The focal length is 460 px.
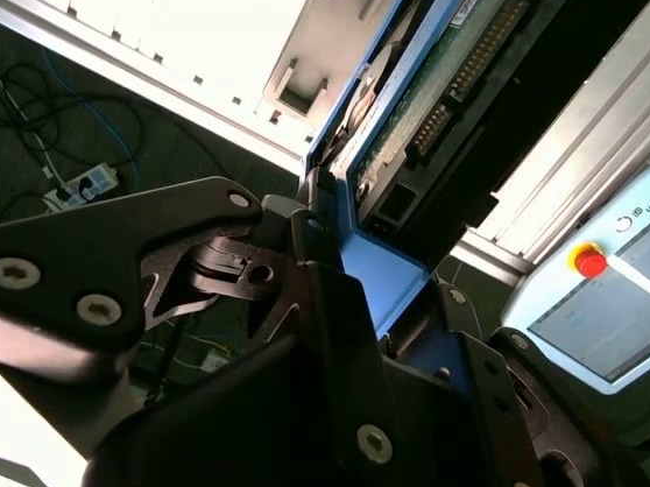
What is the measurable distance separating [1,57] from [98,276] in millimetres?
1481

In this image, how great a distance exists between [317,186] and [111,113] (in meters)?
1.323

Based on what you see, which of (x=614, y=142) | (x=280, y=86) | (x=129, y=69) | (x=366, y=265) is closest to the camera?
(x=366, y=265)

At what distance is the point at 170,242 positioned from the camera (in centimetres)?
8.9

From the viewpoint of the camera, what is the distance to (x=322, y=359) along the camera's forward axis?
0.076 meters

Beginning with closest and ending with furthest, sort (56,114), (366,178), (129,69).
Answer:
(366,178) < (129,69) < (56,114)

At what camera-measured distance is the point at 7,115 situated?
4.194 feet

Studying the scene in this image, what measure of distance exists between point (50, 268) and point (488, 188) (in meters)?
0.099

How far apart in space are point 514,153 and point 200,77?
1.279 feet

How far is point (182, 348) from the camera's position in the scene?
5.465 ft

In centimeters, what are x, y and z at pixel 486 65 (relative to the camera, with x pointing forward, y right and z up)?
(11.0, 3.9, 4.2)

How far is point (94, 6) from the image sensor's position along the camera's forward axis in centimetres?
40.8

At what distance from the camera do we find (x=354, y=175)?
0.160m

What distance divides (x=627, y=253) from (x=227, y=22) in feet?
1.549

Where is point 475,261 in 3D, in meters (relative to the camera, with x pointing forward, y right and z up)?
(0.539, 0.177, -0.021)

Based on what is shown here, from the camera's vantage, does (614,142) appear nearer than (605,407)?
Yes

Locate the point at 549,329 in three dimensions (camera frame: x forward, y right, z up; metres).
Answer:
(0.546, 0.268, -0.103)

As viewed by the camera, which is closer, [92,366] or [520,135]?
[92,366]

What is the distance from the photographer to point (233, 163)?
1.356 m

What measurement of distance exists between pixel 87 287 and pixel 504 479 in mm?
72

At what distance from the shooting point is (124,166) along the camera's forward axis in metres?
1.357

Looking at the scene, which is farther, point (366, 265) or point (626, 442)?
point (626, 442)

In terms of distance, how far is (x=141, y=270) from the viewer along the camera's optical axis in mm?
84
